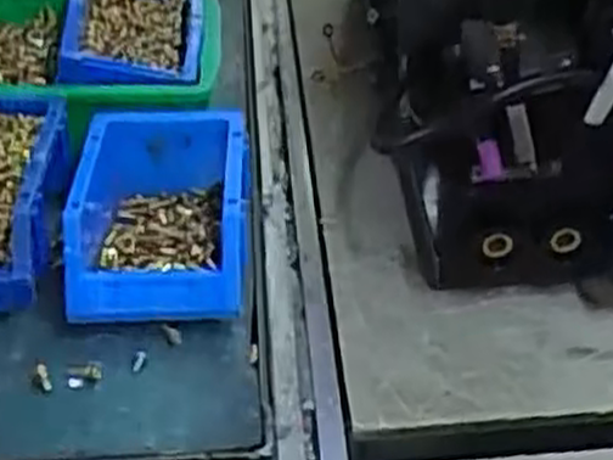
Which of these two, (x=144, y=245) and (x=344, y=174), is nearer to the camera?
(x=144, y=245)

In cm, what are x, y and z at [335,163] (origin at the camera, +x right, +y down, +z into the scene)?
(2.3, -5.2, 74.7)

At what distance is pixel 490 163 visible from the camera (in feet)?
2.134

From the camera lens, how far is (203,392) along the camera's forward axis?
565 millimetres

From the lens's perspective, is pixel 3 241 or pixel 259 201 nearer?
pixel 3 241

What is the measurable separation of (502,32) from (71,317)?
341mm

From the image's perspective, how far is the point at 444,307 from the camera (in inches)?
25.69

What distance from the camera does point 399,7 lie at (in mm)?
799

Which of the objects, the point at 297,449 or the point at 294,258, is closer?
the point at 297,449

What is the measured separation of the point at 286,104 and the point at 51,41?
21.1 cm

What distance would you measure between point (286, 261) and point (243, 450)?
19.1 cm

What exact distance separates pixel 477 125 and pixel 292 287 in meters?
0.177

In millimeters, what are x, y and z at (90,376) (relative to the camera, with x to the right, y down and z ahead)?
(-128, 87, 574)

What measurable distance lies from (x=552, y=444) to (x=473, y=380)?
6.3 centimetres

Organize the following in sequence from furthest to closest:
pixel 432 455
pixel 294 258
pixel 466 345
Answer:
pixel 294 258 > pixel 466 345 > pixel 432 455

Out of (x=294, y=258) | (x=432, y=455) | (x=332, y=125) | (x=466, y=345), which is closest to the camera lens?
(x=432, y=455)

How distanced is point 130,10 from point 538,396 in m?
0.451

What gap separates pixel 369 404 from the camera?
0.595m

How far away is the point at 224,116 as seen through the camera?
2.175ft

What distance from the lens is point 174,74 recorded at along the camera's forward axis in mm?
711

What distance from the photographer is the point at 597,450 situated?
0.560 metres

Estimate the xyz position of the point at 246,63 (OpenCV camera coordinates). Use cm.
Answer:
(-5.7, -15.6, 88.9)

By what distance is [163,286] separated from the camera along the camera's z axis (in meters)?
0.586
